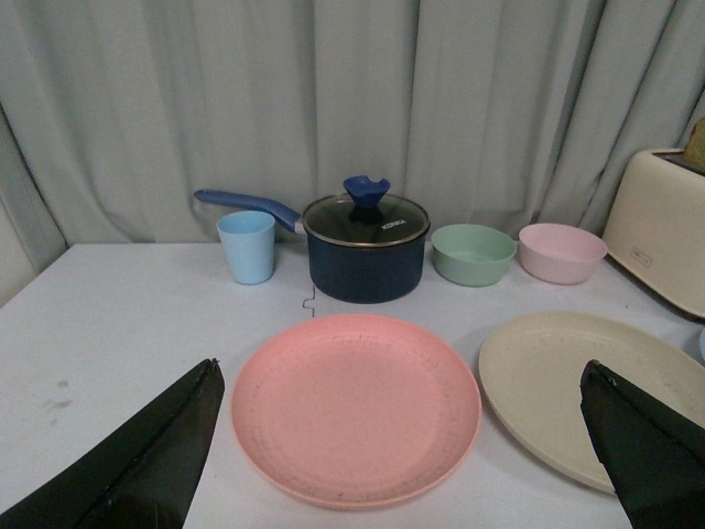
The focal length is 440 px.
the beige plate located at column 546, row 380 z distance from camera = 44 centimetres
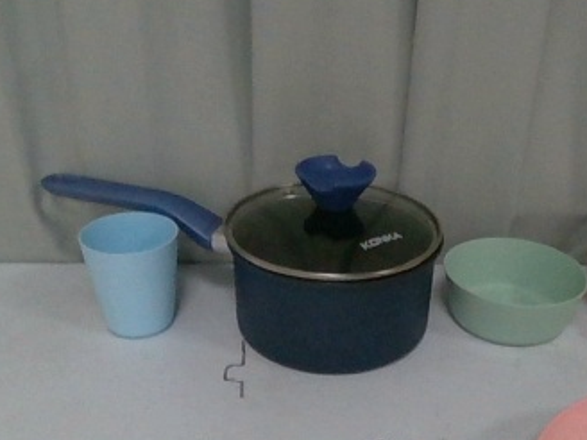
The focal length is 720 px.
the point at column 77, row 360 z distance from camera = 55 centimetres
